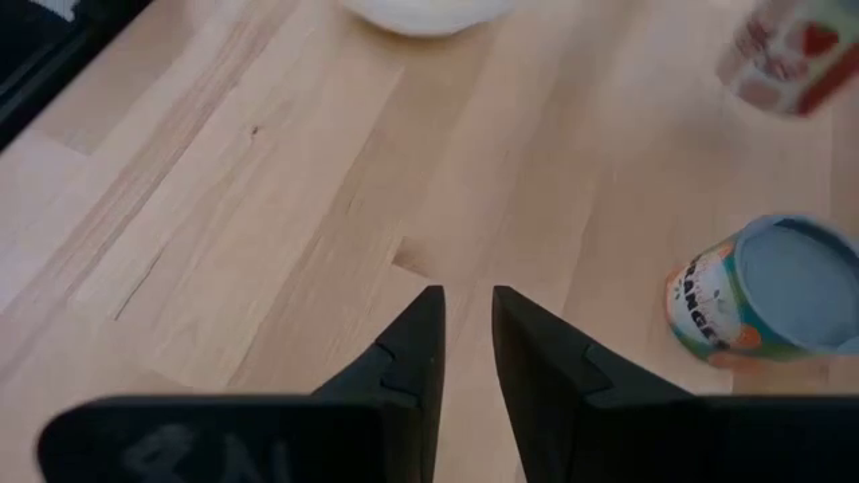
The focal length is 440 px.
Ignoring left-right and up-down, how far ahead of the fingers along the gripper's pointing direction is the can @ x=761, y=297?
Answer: about 7.4 cm
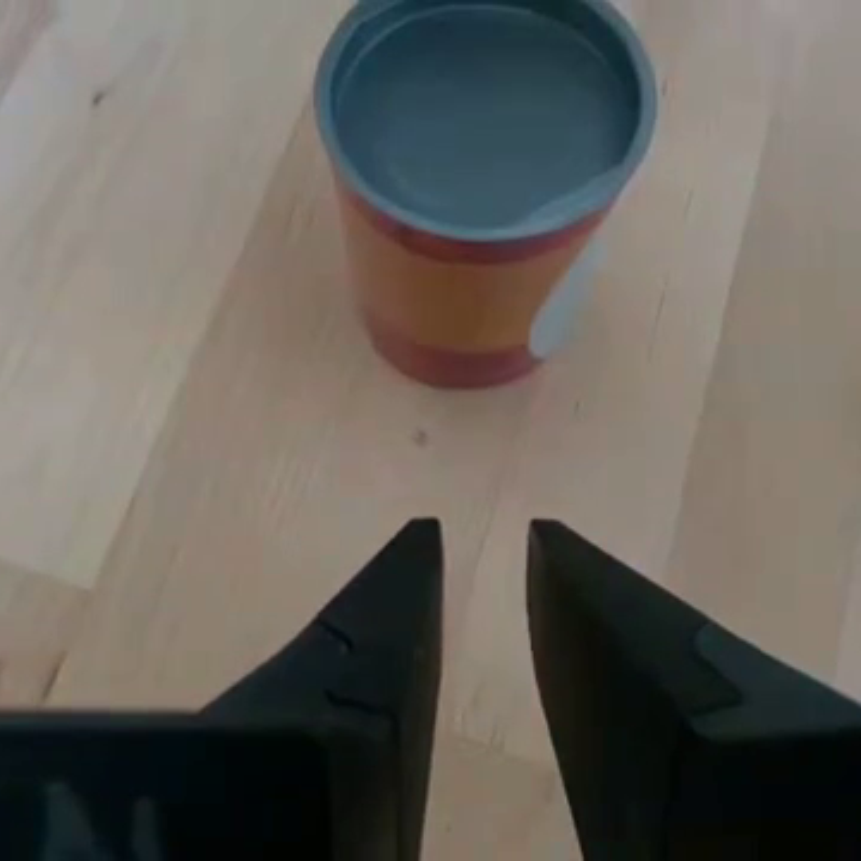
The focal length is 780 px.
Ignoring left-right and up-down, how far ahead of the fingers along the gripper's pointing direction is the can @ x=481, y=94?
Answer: about 7.2 cm
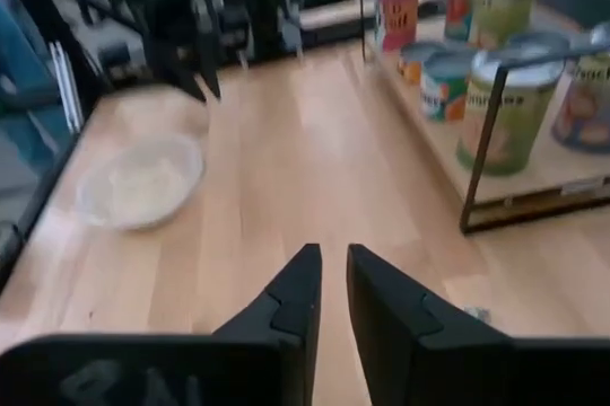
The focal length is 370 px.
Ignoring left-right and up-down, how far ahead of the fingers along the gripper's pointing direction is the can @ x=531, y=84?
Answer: about 19.6 cm
